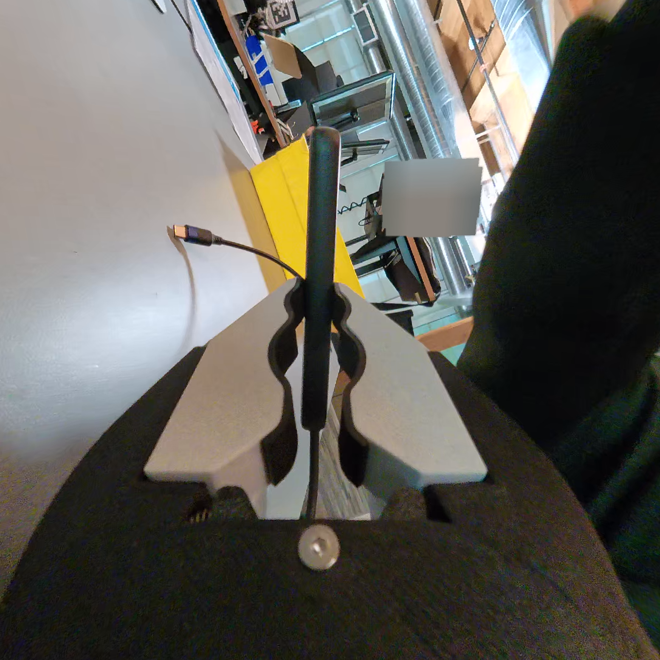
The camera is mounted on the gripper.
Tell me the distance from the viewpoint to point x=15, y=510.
3in
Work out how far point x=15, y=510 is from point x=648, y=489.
13in
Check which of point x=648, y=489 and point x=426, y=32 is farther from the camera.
point x=426, y=32
